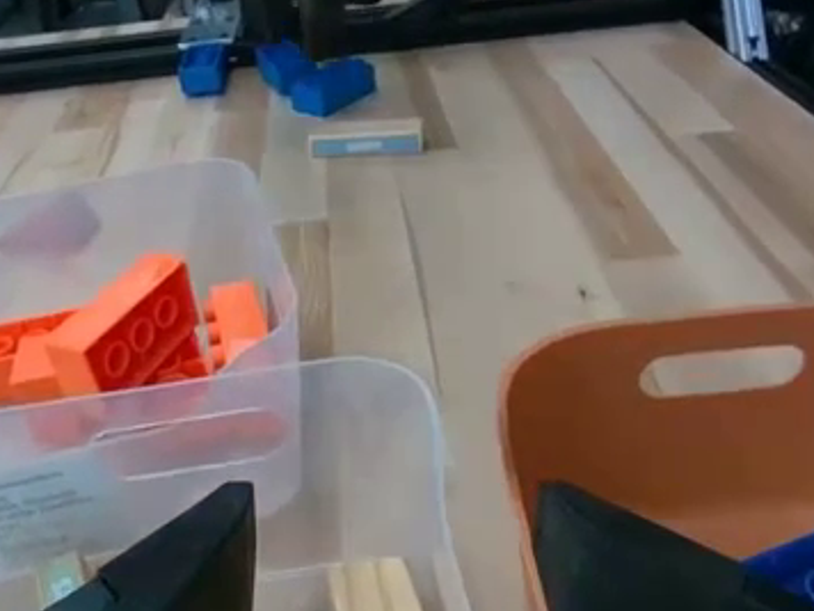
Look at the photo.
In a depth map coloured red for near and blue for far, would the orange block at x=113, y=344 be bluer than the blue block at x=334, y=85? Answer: no
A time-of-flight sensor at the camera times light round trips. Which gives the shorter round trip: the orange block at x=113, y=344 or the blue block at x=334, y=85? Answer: the orange block
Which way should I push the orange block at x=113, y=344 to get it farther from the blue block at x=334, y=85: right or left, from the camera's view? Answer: left
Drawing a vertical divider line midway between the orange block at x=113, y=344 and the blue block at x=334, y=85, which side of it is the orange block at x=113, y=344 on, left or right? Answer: left
